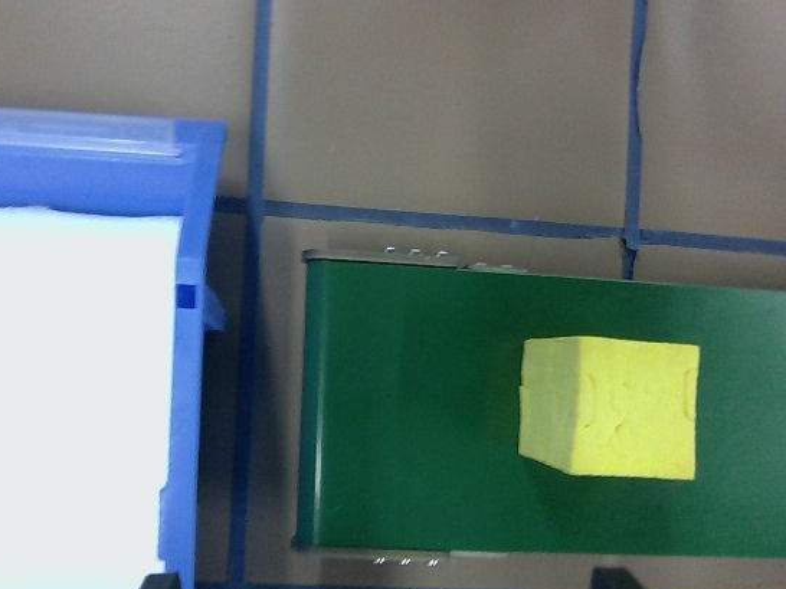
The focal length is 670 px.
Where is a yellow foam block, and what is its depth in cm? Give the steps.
Location: (608, 403)
Edges: (519, 402), (695, 410)
Span in pixels = √((695 − 519)² + (410 − 402)²) = 176 px
True span ≈ 8.1 cm
Depth = focal length × true span / span in pixels = 670 × 8.1 / 176 = 30.8 cm
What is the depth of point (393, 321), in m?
0.347
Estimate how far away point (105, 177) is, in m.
0.357
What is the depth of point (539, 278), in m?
0.353
